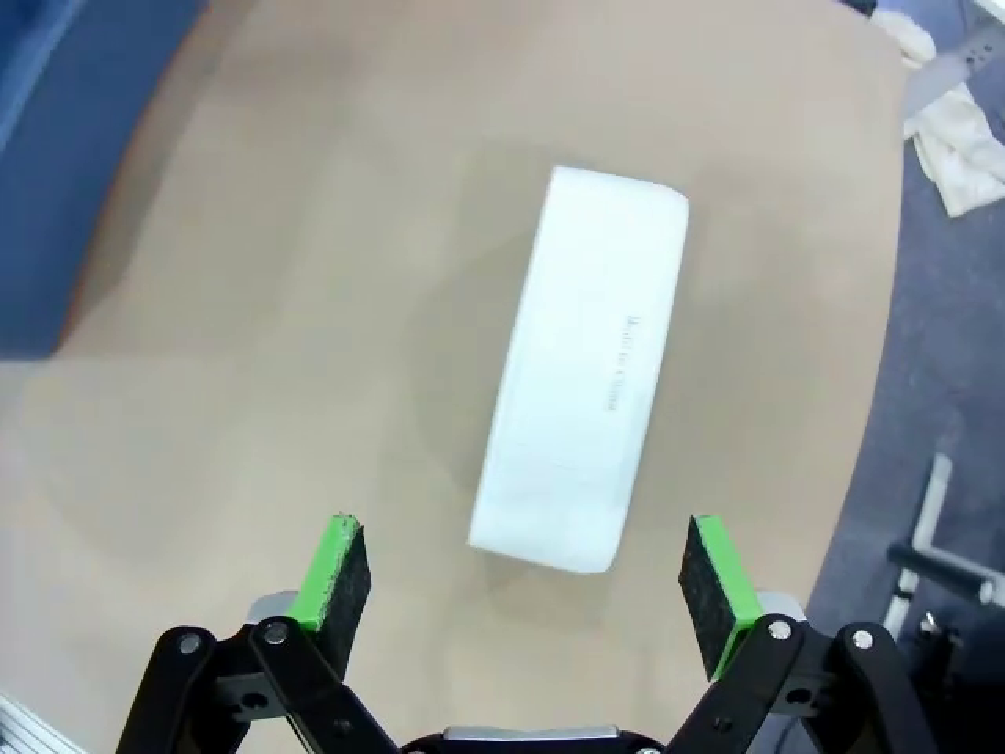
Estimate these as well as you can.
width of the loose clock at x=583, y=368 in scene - 0.048 m.
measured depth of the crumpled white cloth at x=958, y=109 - 0.998 m.
